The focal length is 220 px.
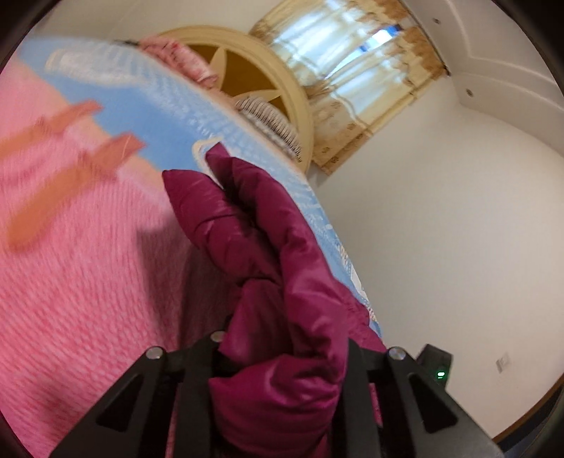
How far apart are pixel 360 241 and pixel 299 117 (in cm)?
119.9

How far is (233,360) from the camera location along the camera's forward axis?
0.068m

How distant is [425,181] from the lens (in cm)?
155.2

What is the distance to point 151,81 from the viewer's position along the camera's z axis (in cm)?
46.9

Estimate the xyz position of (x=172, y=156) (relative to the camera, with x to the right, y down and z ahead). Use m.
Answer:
(-0.179, -0.149, 0.324)

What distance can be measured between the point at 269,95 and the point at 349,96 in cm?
69.5

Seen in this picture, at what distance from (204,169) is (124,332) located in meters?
0.341

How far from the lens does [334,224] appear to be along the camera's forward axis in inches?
86.92

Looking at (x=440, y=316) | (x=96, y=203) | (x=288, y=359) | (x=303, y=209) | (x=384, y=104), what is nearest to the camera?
(x=288, y=359)

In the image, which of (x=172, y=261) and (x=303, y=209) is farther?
(x=303, y=209)

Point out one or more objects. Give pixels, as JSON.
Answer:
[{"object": "pink-and-blue bedspread", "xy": [71, 282]}]

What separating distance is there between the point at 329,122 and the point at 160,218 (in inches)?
71.32

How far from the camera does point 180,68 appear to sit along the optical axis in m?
0.823

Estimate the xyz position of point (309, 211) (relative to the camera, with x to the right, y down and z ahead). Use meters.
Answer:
(0.130, -0.119, 0.822)

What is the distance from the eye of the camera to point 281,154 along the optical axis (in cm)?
128.4

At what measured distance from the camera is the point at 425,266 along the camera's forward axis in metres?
1.262

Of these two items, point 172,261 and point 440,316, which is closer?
point 172,261

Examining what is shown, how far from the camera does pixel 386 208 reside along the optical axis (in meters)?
1.783
